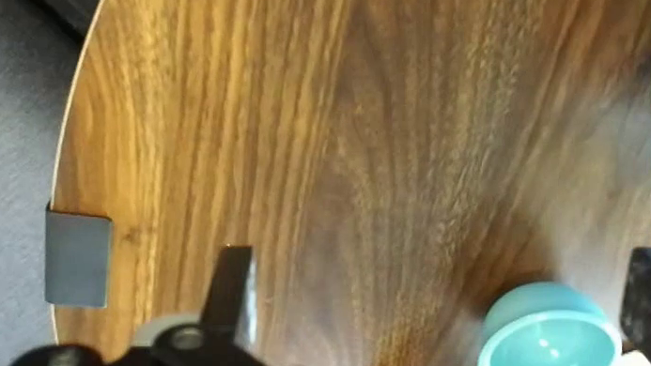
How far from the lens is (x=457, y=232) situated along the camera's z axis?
0.319 meters

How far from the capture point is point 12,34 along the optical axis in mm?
1027

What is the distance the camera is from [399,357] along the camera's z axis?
1.168 feet

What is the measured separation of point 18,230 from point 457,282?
886mm

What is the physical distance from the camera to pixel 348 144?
0.290 metres

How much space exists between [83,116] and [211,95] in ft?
0.170

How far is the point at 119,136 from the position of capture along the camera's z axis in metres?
0.277

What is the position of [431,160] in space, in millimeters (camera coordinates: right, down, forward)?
(46, -9, 298)

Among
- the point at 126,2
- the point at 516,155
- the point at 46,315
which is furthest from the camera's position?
the point at 46,315

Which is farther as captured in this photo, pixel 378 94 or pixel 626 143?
pixel 626 143

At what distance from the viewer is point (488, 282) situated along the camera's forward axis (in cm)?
33.7

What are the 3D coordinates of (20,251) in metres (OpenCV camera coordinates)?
(-0.475, 0.108, 1.058)

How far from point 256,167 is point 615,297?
196 mm

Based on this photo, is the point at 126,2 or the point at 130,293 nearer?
the point at 126,2

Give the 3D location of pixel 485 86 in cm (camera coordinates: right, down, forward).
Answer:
(6.5, -3.9, 28.3)

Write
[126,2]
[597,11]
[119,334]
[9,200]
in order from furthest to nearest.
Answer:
[9,200] → [119,334] → [597,11] → [126,2]

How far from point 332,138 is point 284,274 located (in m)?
0.073

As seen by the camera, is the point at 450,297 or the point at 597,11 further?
the point at 450,297

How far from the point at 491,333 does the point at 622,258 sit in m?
0.077

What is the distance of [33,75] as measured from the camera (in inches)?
39.98

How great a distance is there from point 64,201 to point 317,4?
135 millimetres

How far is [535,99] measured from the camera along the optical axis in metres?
0.289

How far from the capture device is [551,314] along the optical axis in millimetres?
313
